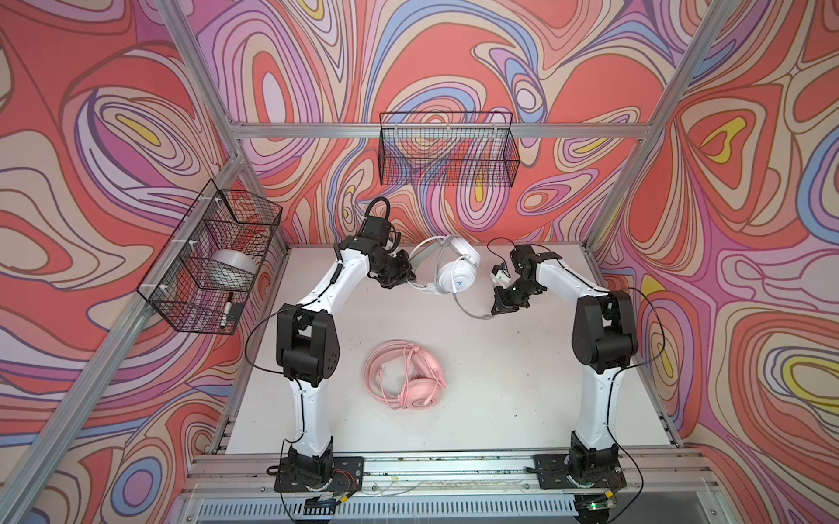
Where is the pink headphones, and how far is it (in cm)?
(424, 386), 79.4 cm
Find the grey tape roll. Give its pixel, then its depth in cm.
(241, 261), 75.1 cm
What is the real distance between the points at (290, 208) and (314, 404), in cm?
78.8
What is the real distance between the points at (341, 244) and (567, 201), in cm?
86.7
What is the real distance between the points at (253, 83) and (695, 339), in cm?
130.1
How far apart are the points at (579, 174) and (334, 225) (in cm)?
88.2
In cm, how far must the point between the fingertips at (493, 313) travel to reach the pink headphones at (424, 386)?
32.7
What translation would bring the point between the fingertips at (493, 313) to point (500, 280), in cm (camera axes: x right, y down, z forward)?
1.3, -10.3, -3.5
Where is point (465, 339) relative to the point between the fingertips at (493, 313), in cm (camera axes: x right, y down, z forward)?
-8.5, 7.9, -0.4
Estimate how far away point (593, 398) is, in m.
0.616
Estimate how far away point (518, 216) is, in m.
1.200
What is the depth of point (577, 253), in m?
1.249
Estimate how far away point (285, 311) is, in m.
0.532
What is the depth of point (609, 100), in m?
0.887
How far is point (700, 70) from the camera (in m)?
0.800
